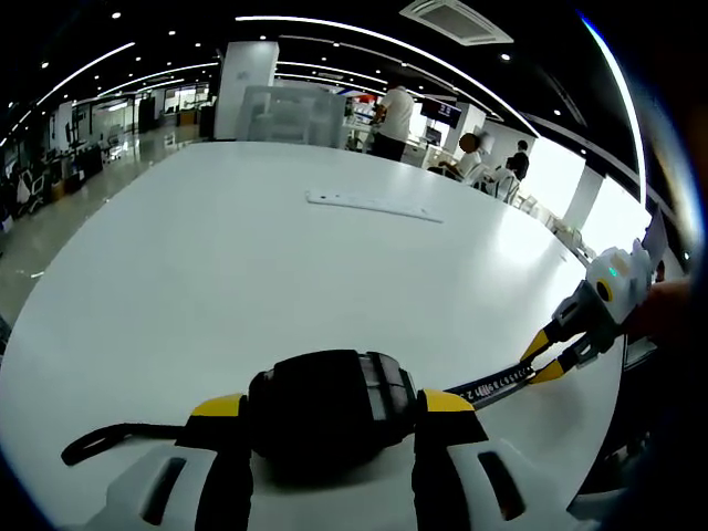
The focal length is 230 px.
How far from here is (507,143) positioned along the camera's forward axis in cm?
385.9

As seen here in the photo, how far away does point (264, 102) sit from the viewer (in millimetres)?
780

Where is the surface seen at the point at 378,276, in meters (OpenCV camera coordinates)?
(0.042, -0.004, 0.260)

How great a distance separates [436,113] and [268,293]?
18.130 ft

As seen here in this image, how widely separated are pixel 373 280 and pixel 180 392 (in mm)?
212

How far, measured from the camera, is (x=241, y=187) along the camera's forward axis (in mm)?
372

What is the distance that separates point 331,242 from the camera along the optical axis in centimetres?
29.0

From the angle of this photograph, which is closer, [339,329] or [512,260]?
[339,329]

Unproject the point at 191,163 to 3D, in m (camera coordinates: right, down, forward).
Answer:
(-0.385, -0.299, 0.462)

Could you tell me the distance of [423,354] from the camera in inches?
7.59

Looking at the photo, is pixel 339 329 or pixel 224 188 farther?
pixel 224 188

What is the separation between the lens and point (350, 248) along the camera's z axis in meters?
0.29

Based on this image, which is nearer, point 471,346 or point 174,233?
point 471,346

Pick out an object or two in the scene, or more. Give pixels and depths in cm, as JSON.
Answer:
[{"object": "case", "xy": [333, 412], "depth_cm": 7.4}]

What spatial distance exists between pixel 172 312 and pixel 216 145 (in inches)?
27.72

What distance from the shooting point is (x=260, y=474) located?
0.10 m

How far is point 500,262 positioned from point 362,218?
0.875 ft

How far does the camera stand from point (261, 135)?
856mm
